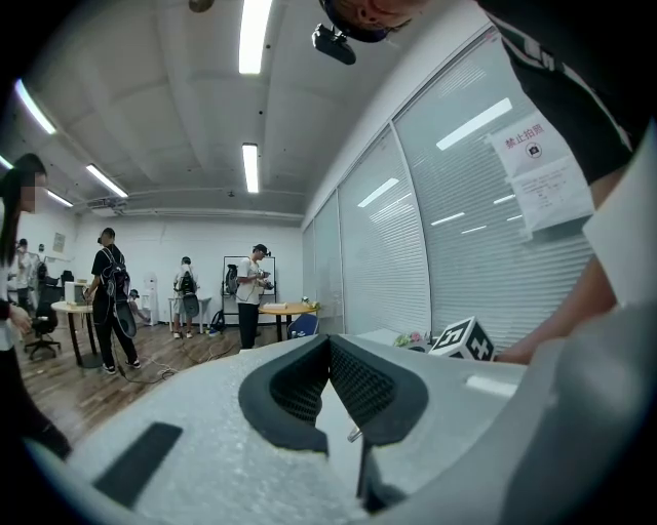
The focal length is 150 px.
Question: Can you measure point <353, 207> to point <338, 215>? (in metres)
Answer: 0.373 metres.

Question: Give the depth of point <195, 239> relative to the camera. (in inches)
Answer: 126.6 inches.

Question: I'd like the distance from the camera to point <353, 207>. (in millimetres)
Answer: 1625 millimetres.

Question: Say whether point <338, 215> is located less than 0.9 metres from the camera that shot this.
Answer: Nope.

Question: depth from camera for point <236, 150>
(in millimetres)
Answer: 2475 millimetres.

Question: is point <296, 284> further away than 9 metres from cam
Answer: Nope.

